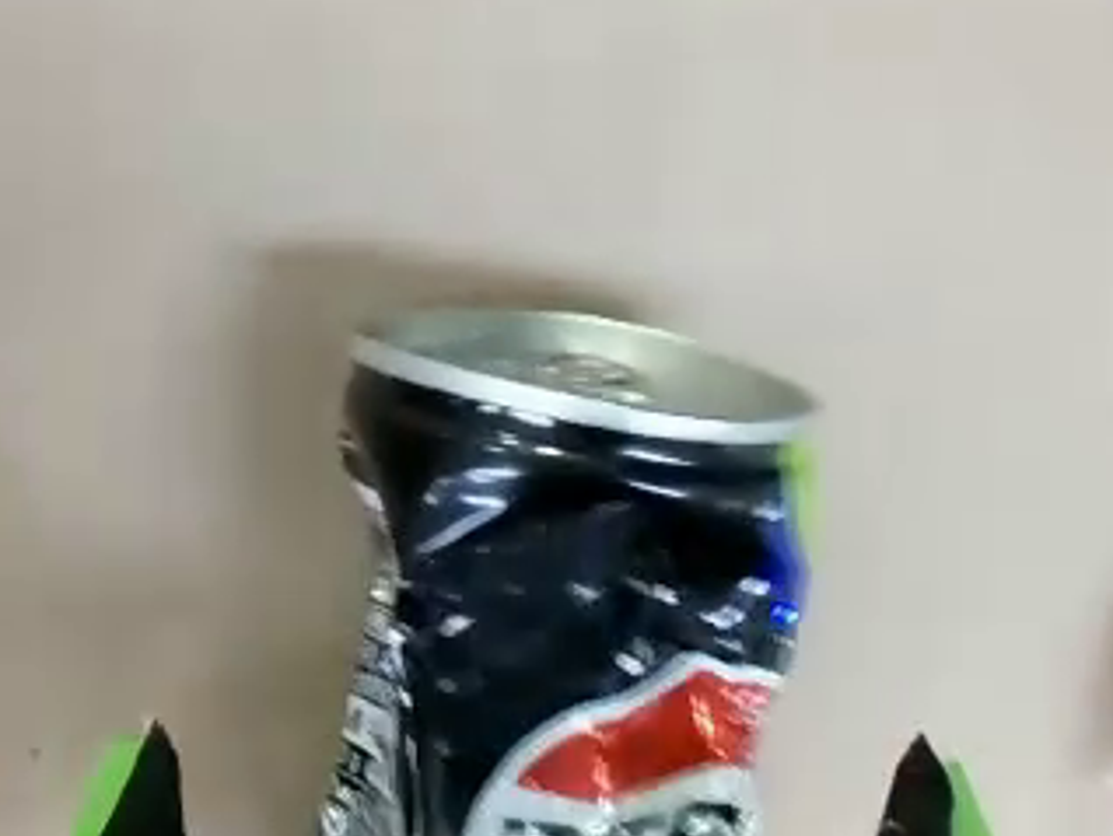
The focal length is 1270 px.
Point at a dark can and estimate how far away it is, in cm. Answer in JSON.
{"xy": [579, 480], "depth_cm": 11.9}
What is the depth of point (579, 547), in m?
0.121
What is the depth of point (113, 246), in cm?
14.2
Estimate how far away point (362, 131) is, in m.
0.147
